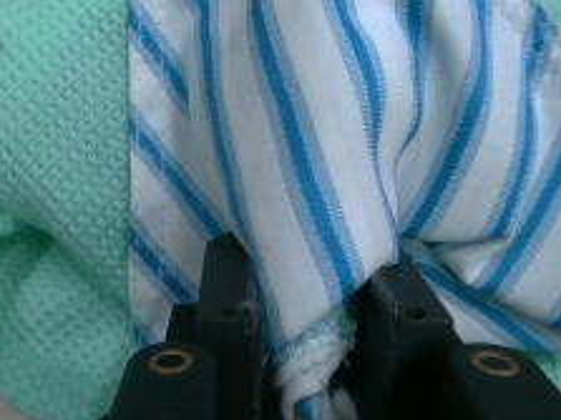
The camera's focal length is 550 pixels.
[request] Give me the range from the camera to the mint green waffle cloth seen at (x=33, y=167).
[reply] Roughly 9.3 cm from the viewpoint.
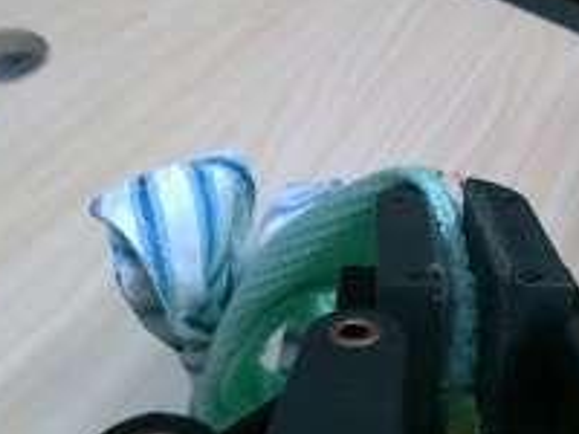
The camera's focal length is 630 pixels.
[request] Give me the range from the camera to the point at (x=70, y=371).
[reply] Roughly 27.1 cm from the viewpoint.
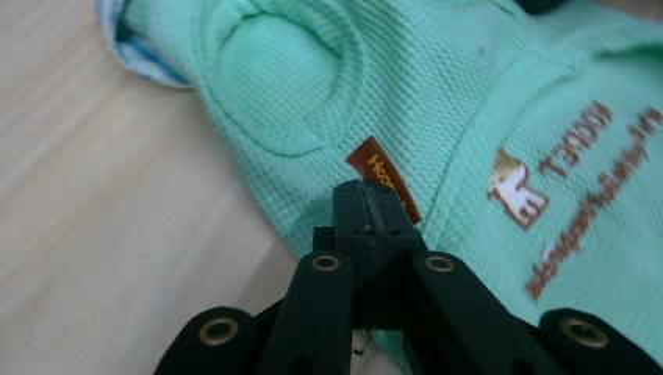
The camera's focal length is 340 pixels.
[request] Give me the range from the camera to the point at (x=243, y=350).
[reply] Roughly 5.3 cm from the viewpoint.
